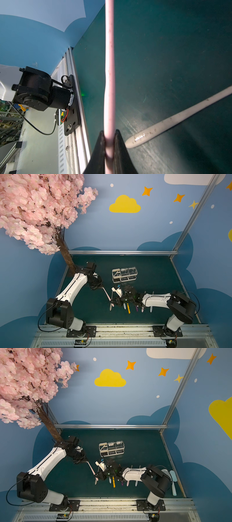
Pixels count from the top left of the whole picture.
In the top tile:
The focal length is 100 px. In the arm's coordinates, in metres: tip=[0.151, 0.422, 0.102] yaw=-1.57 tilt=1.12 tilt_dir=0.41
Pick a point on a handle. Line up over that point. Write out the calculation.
Handle: at (109, 75)
Where the gripper would land: (142, 138)
Offset right in the picture ≈ 0.026 m (measured parallel to the ground, though from here the point appears left of the landing spot)
Offset up in the picture ≈ 0.040 m
Picture right, in the arm's axes = (cos(yaw), sin(yaw)) = (cos(-1.57), sin(-1.57)) = (0.001, -1.000)
Picture up, in the arm's axes = (-sin(yaw), cos(yaw)) = (1.000, 0.001)
Move = offset right × picture right + offset up × picture up = 0.026 × (0.001, -1.000) + 0.040 × (1.000, 0.001) = (0.040, -0.026) m
Target = tip + move = (0.151, 0.422) + (0.040, -0.026) = (0.191, 0.396) m
Distance to move = √(0.040² + (-0.026)²) = 0.048 m
Lined up already (within 0.02 m)? 0.048 ≥ 0.02, so no
